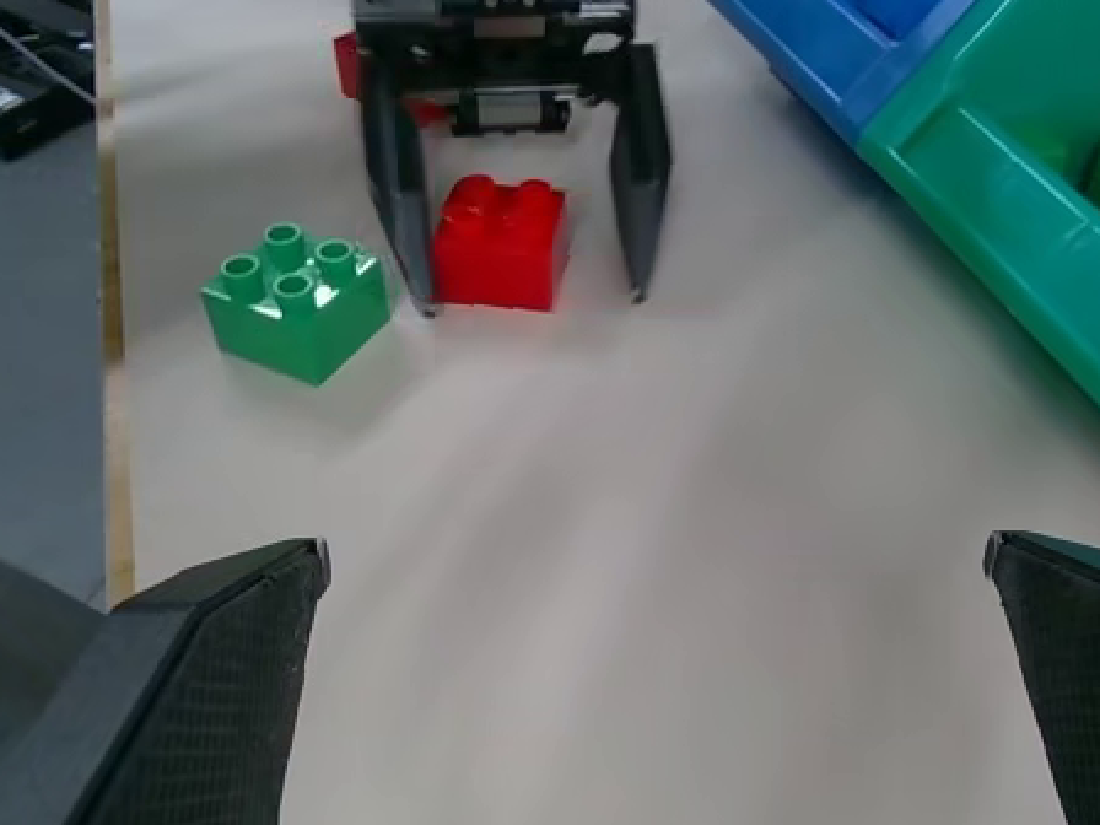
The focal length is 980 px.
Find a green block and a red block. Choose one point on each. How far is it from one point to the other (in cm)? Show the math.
Green block: pixel (295, 305), depth ~ 22.7 cm
Red block: pixel (497, 251), depth ~ 24.9 cm
Offset in the image plane ~ 4.8 cm
Depth offset = 24.9 - 22.7 = 2.2 cm
Straight-line distance = sqrt(offset in the image plane**2 + depth offset**2) = sqrt(4.8**2 + 2.2**2) = 5.3 cm
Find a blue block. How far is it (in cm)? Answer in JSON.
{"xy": [845, 23], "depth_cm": 28.1}
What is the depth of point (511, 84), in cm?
28.9
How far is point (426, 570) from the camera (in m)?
0.21
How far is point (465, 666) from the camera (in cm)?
19.0
